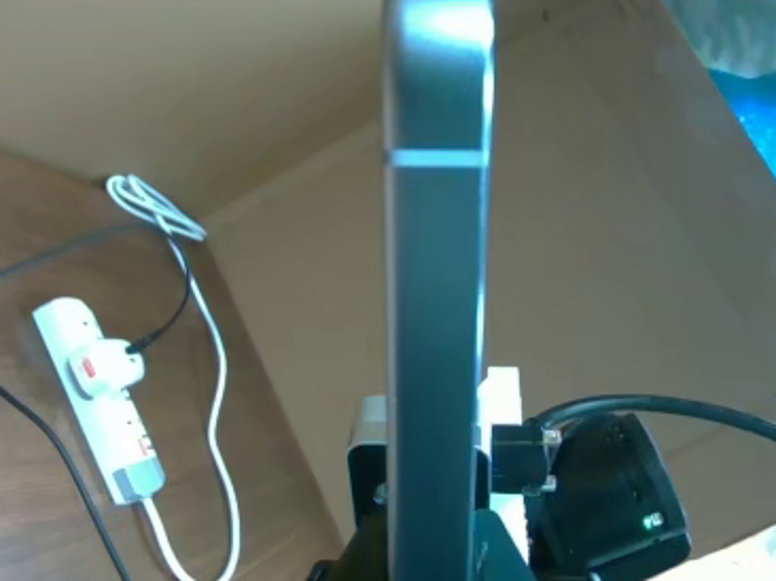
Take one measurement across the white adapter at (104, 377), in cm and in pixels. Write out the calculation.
Real span ≈ 20.2 cm
Edges: (70, 297), (154, 492)
Apparent span = √((154 − 70)² + (492 − 297)²) = 212 px
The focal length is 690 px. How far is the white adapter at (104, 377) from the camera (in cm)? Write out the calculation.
Distance = focal length × real span / apparent span = 690 × 20.2 / 212 = 65.7 cm
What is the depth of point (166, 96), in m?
0.772
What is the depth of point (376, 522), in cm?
8.6
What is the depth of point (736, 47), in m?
2.319
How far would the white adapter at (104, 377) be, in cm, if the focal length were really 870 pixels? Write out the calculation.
Distance = focal length × real span / apparent span = 870 × 20.2 / 212 = 82.9 cm
